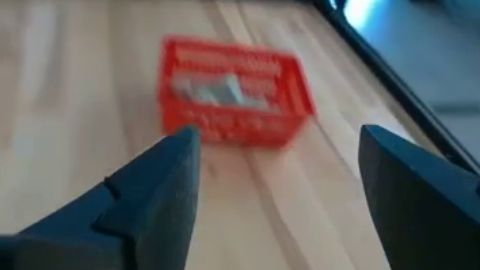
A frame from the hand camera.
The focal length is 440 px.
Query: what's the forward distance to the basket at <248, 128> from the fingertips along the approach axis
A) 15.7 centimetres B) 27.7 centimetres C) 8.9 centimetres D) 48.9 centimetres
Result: B
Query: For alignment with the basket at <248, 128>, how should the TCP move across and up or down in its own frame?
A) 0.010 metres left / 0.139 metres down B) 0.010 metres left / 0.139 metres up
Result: A
